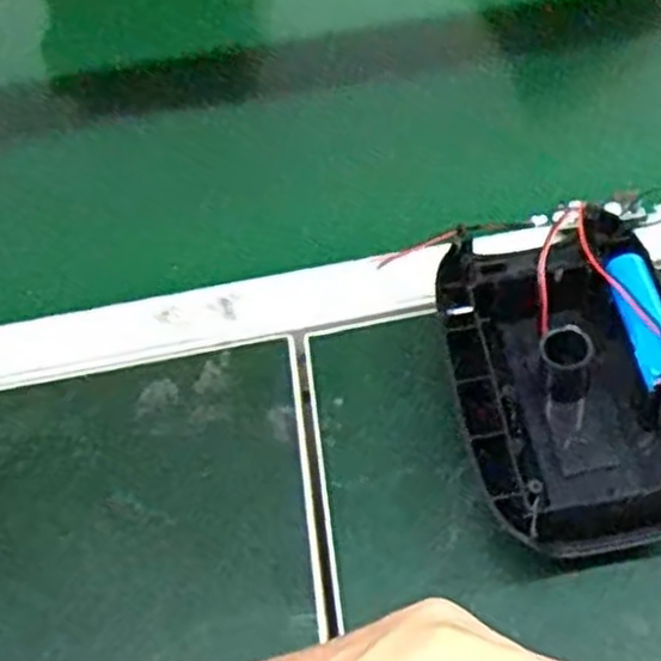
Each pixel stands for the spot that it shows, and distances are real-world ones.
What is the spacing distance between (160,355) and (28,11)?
0.54 metres

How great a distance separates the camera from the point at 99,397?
41.6 cm

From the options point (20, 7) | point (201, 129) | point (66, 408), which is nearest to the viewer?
point (66, 408)

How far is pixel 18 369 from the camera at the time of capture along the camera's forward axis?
424 mm

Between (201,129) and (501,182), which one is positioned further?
(501,182)

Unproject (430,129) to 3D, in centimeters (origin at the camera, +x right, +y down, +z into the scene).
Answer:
(9.5, -19.0, 82.2)

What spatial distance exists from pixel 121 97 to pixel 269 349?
29.7 cm

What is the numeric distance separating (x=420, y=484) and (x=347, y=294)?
0.372 ft

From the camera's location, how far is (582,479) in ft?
1.14

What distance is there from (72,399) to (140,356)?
0.03 meters

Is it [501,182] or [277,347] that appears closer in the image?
[277,347]

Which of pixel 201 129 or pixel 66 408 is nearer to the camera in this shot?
pixel 66 408

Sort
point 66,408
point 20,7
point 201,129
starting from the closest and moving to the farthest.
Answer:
point 66,408
point 201,129
point 20,7

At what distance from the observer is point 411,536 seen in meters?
0.36

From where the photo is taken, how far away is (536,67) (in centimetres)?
83.7

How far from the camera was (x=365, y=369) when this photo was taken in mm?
414

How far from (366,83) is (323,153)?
0.07 meters

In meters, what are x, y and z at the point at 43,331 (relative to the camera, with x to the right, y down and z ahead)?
(-0.131, 0.000, 0.433)

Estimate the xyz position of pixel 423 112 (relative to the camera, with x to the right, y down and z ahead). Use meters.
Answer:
(0.087, -0.203, 0.809)

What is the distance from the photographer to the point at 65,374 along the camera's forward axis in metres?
0.42

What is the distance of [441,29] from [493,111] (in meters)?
0.11

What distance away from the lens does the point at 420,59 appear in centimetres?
77.8

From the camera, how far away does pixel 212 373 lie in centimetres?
42.3
